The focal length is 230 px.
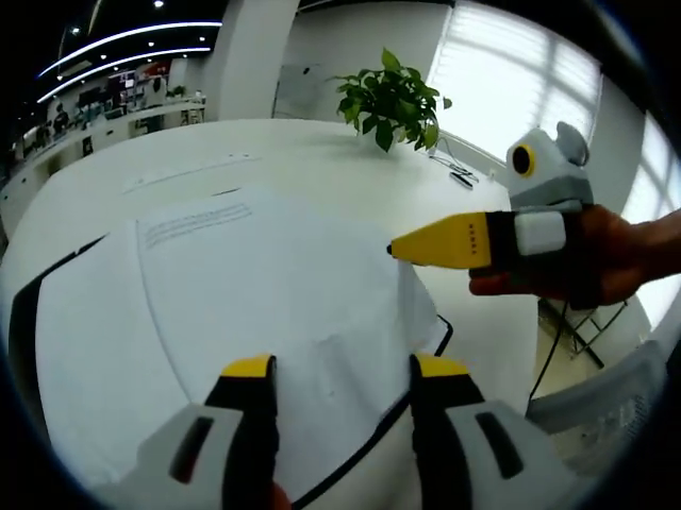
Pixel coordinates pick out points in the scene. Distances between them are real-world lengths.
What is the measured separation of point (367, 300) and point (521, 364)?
0.195 metres

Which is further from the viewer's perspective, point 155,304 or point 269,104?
point 269,104

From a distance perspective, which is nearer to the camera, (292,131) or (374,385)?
(374,385)

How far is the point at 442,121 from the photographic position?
6.013 feet

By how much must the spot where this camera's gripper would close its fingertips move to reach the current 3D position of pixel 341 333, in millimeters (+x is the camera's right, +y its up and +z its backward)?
(-5, 5, -32)

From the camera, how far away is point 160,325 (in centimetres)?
11.3

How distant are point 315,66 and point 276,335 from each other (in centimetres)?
334.1

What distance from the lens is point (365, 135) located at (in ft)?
2.111

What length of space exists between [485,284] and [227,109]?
284.0 cm

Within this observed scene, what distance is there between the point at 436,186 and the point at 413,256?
21.22 inches

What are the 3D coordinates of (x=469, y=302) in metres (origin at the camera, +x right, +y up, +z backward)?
(0.145, -0.054, -0.225)

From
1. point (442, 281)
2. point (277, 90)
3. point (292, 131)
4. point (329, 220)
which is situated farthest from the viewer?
point (277, 90)

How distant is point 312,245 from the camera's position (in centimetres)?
21.8

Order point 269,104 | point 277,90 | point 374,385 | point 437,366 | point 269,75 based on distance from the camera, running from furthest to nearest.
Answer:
1. point 277,90
2. point 269,104
3. point 269,75
4. point 374,385
5. point 437,366

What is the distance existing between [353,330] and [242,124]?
2.926ft

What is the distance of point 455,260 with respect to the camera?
101 mm

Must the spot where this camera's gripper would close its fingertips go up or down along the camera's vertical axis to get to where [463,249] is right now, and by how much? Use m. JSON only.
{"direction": "up", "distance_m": 0.061}

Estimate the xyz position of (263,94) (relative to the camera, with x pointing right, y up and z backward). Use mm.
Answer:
(-989, 1996, -2117)

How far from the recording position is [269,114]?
2.396m

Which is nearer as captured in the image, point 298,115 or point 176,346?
point 176,346

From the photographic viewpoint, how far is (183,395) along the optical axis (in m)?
0.086

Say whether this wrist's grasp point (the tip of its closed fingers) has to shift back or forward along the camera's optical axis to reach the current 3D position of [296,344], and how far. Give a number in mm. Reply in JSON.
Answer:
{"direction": "forward", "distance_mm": 19}

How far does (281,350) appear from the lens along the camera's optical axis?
5.09 inches

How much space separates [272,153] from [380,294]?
42.5 cm

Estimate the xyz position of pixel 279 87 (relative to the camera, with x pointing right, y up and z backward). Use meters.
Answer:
(-0.988, 2.589, -2.648)

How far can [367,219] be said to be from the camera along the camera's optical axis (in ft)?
1.008

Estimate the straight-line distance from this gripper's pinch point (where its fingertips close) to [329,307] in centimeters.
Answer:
5.5
